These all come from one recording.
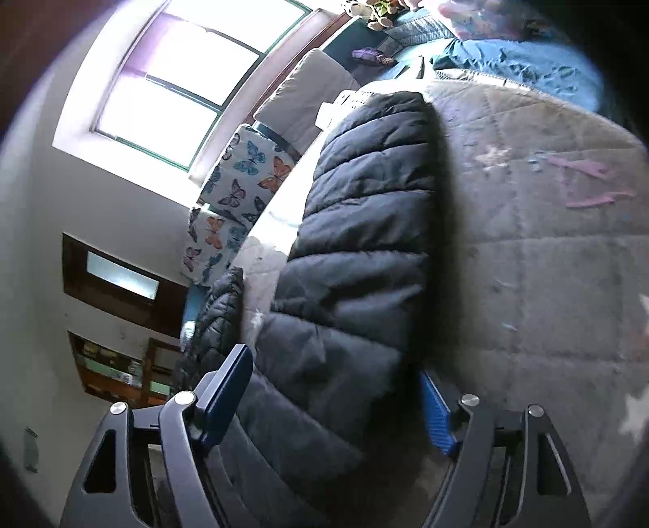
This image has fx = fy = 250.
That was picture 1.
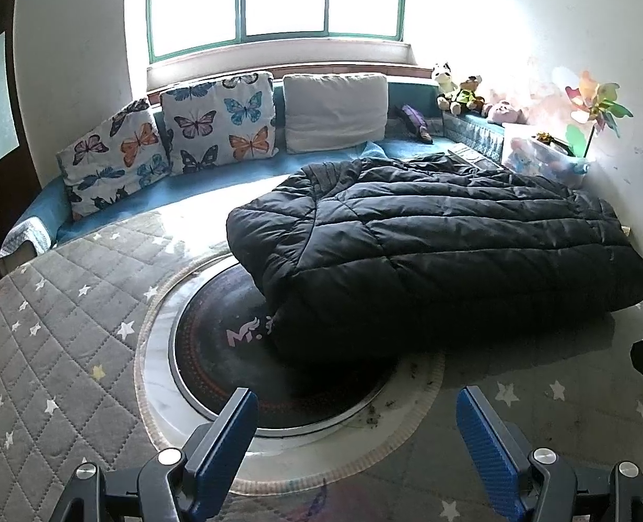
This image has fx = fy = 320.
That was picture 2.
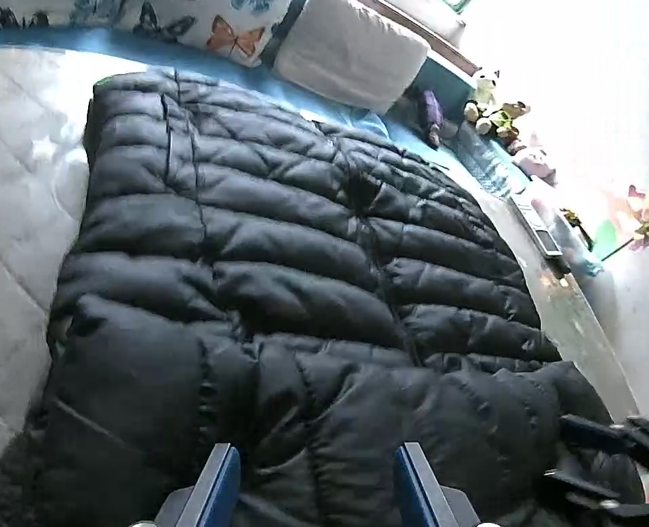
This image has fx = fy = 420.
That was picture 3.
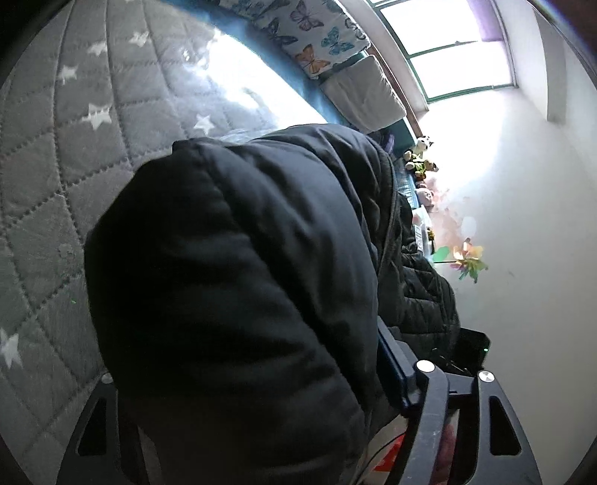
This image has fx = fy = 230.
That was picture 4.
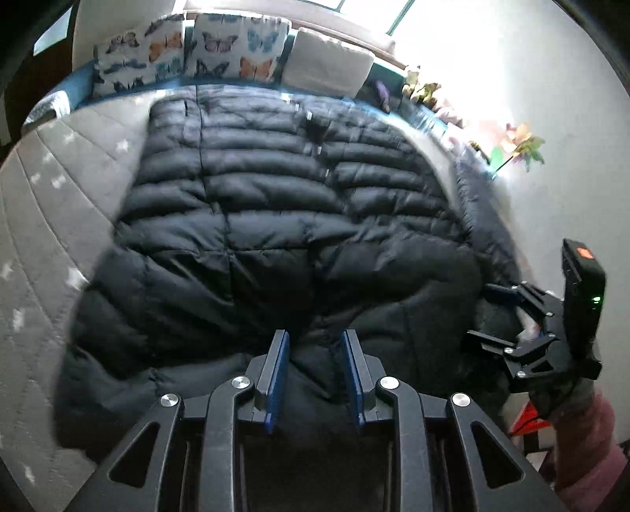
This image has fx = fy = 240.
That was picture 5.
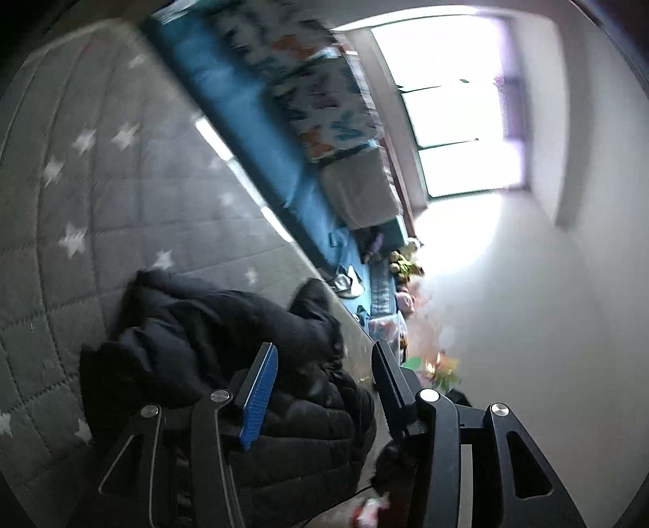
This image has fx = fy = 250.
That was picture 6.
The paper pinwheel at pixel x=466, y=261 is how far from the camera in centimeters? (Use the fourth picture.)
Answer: 141 cm
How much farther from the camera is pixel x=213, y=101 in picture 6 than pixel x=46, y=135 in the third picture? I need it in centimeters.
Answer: 45 cm
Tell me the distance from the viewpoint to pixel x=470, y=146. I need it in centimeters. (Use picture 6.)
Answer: 225 cm
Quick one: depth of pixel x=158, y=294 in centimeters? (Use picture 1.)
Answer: 257 cm
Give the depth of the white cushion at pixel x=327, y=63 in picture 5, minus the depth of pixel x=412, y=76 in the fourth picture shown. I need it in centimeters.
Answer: -54 cm
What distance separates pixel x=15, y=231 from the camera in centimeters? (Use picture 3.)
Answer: 24 cm
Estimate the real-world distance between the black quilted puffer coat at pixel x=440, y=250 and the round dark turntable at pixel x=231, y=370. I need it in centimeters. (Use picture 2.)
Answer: 24 cm
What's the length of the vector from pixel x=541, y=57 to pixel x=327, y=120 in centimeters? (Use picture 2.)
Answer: 135 cm
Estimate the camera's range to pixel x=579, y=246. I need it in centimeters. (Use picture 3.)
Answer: 161 cm
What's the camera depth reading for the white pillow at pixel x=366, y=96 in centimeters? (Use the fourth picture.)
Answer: 142 cm
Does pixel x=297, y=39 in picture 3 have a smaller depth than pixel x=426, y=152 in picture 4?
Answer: yes
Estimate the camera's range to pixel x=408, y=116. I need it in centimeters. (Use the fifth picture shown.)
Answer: 175 cm
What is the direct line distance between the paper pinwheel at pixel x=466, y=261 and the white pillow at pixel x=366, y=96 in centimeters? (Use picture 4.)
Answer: 143 cm
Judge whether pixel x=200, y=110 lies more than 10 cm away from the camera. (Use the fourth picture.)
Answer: yes
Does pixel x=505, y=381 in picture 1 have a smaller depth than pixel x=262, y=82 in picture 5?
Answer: yes
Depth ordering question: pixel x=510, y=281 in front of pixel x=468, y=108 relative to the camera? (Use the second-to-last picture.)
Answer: yes
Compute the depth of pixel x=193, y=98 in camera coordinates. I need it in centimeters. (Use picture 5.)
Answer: 28 cm
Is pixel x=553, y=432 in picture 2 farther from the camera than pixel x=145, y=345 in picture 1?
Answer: no
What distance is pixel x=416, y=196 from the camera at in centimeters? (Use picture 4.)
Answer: 199 cm
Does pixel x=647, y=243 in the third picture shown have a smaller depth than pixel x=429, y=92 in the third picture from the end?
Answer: yes
